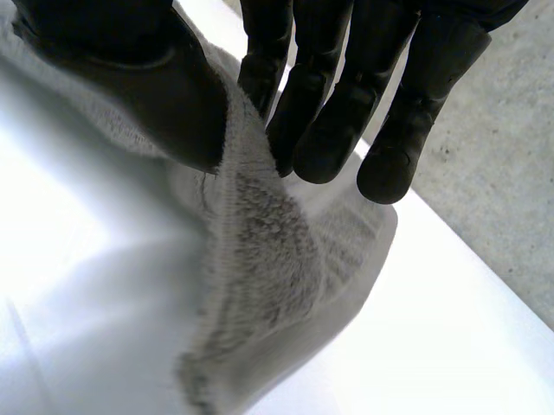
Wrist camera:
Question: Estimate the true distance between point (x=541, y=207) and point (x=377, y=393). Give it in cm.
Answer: About 41.8 centimeters, straight-line.

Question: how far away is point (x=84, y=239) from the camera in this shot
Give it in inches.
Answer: It's roughly 6.0 inches from the lens.

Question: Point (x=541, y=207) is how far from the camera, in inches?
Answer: It's about 18.0 inches away.

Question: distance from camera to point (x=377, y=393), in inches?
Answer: Estimated at 7.5 inches.

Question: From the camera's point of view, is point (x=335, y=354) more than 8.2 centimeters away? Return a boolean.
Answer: True

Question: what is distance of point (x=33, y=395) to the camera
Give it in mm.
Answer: 108 millimeters.

